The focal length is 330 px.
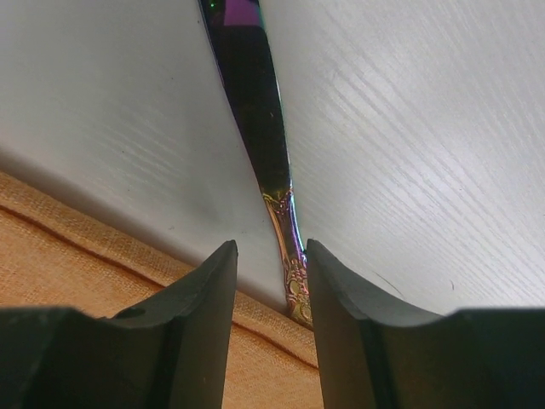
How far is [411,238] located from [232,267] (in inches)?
3.73

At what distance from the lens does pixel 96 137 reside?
130 mm

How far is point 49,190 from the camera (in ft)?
0.471

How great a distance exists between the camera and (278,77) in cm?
11.9

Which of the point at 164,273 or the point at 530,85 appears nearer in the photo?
the point at 530,85

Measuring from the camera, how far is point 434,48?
4.52 inches

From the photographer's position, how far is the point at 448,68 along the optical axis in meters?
0.119

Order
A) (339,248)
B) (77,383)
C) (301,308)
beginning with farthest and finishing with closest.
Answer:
(301,308)
(339,248)
(77,383)

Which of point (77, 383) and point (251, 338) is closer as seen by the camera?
point (77, 383)

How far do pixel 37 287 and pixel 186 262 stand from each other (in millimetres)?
84

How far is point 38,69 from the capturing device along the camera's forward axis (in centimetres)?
11.4

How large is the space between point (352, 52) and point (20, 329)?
118mm

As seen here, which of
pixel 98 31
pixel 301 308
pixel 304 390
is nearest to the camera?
pixel 98 31

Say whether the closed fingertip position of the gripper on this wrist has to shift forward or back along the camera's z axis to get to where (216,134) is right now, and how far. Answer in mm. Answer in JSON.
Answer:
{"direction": "back", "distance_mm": 18}

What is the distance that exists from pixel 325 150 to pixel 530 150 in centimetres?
8.8

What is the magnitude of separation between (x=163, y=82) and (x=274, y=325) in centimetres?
13.4

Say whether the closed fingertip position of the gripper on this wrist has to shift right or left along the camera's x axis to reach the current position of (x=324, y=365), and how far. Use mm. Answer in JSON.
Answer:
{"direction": "right", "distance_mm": 18}

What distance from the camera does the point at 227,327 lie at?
12.1 centimetres

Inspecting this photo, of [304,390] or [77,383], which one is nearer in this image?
[77,383]

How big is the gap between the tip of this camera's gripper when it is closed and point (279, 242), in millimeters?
17

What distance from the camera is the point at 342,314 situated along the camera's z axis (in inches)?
3.04

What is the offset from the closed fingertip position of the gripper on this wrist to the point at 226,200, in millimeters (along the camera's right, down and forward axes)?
(-20, -21, 1)

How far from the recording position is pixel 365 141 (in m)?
0.135

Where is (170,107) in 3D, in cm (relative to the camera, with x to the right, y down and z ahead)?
(-3.9, -3.8, 12.4)

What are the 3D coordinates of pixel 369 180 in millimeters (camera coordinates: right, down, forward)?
(42, -13, 147)

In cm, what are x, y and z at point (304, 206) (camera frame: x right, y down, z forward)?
(1.4, -0.1, 15.4)

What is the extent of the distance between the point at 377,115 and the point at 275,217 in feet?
0.207
